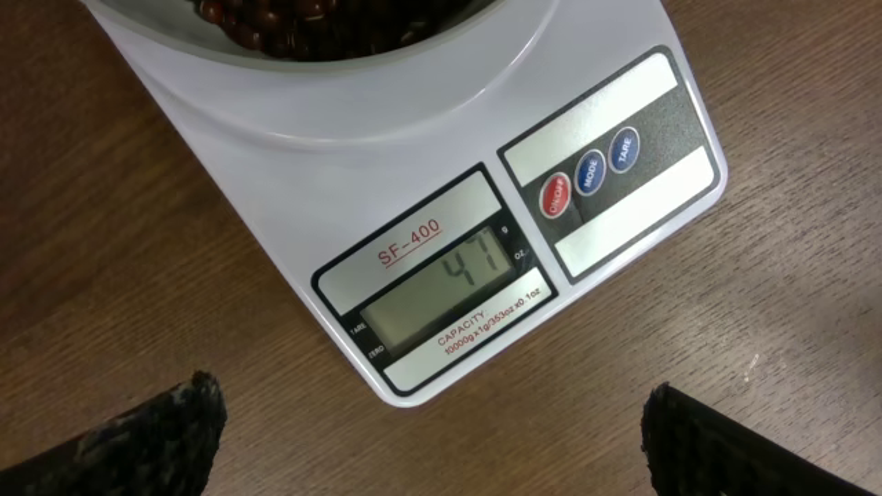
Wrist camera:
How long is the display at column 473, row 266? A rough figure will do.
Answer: 2 in
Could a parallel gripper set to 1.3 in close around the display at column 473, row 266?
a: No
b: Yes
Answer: b
